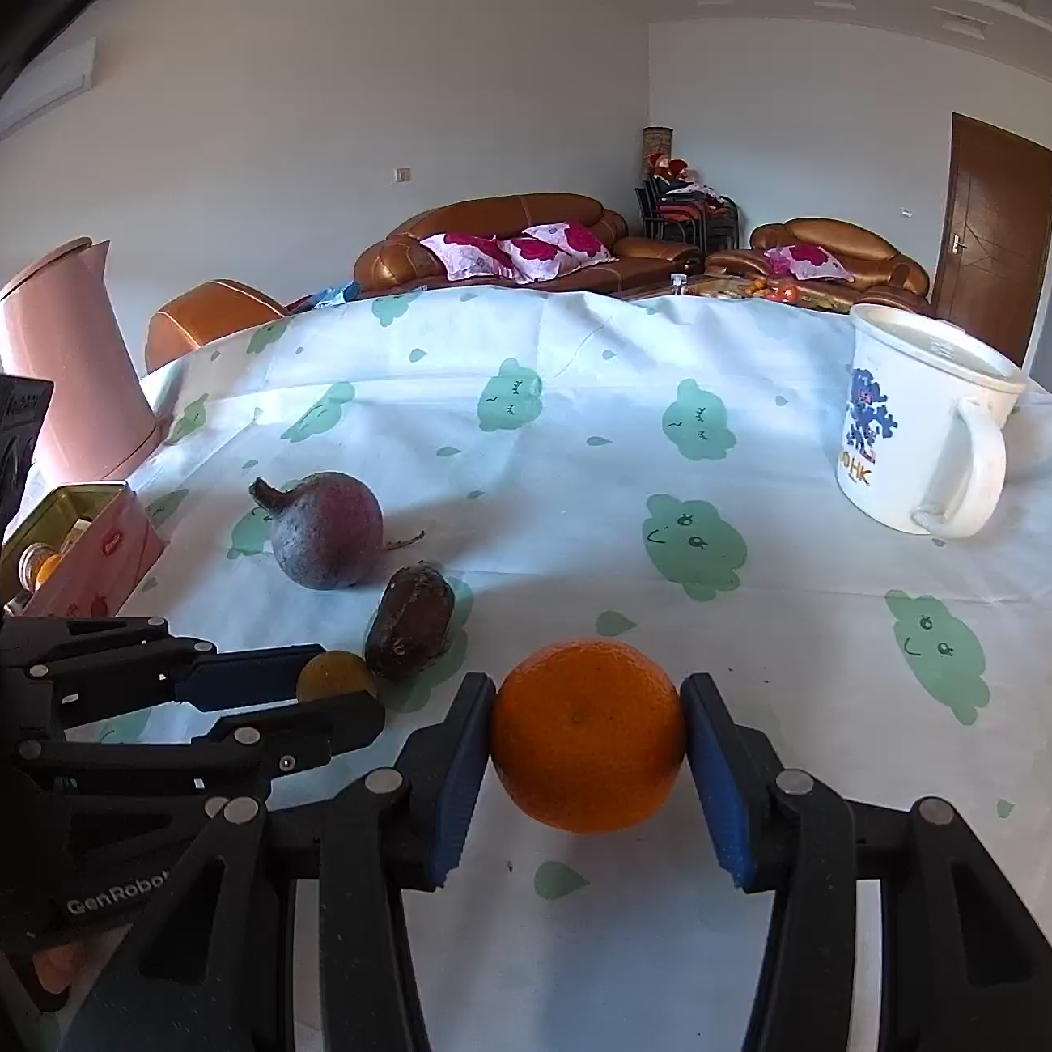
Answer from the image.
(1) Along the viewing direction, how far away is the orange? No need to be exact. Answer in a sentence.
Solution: Seen from the camera, the orange lies at a depth of 10 cm.
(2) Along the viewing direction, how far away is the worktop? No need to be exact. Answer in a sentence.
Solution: Seen from the camera, the worktop lies at a depth of 20 cm.
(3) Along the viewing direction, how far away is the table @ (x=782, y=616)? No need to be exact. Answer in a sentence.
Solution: Seen from the camera, the table lies at a depth of 18 cm.
